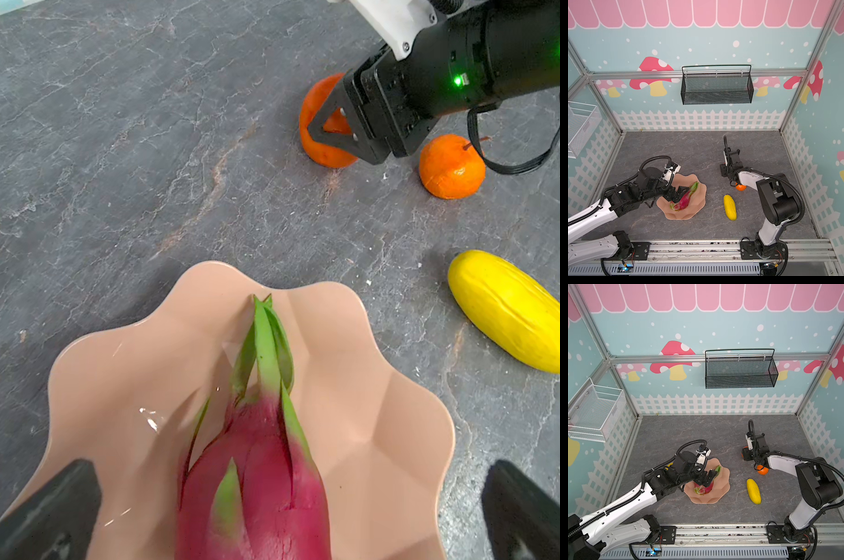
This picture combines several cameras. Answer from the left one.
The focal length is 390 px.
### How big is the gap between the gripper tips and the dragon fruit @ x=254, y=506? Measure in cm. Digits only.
11

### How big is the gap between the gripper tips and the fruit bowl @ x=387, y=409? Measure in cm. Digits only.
18

